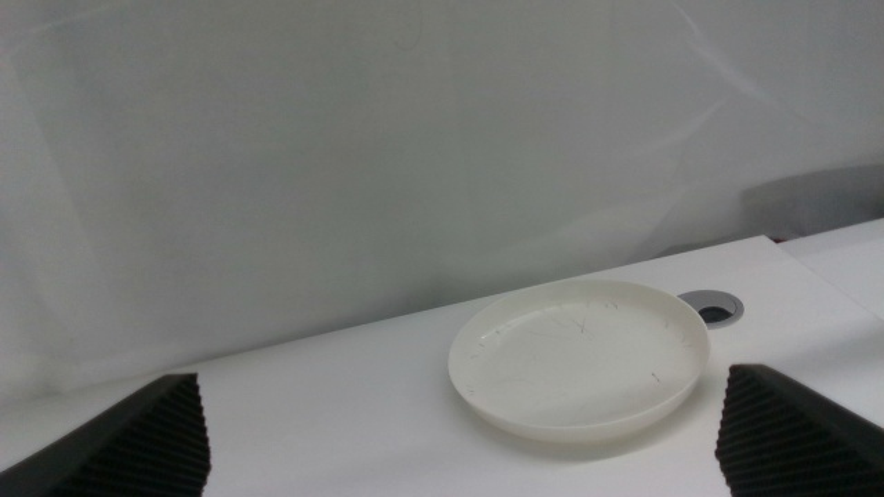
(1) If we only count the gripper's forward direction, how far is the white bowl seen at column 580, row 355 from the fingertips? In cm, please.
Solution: 30.4
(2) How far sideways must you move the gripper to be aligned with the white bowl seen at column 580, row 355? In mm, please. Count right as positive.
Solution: +96
